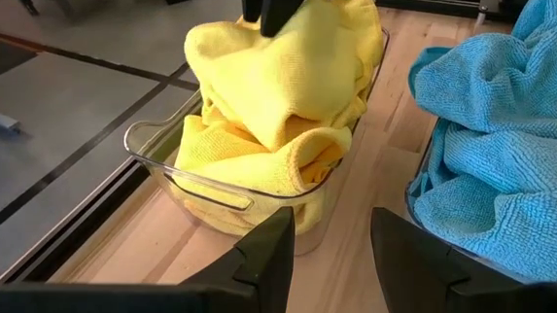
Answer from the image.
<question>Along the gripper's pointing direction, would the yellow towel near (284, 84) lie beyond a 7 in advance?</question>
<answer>No.</answer>
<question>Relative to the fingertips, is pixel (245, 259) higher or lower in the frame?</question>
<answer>In the frame, pixel (245, 259) appears lower than the fingertips.</answer>
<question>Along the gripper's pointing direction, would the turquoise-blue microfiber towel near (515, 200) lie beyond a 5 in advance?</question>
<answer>No.</answer>
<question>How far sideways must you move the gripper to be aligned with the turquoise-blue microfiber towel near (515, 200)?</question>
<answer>Something like 3.8 in to the right.</answer>
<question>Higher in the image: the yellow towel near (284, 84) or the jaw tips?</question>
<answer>In the image, the yellow towel near (284, 84) appears higher than the jaw tips.</answer>
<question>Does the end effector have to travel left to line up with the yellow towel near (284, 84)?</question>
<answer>Yes.</answer>
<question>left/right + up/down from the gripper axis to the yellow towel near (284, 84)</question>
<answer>Move 1.0 in to the left and 1.4 in up.</answer>
